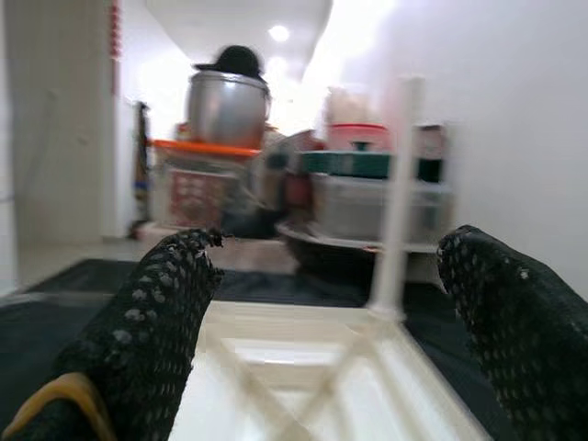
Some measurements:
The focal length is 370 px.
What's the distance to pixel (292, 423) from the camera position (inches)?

Its depth is about 13.5 inches.

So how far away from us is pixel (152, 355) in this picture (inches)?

Its depth is about 2.4 inches.

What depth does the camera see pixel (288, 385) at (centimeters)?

That's 39.9 centimeters.

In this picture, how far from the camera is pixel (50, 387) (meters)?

0.051 meters, roughly.

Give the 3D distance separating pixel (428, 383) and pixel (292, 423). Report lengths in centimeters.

It's about 16.4 centimeters.

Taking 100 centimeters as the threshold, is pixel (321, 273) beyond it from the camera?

no

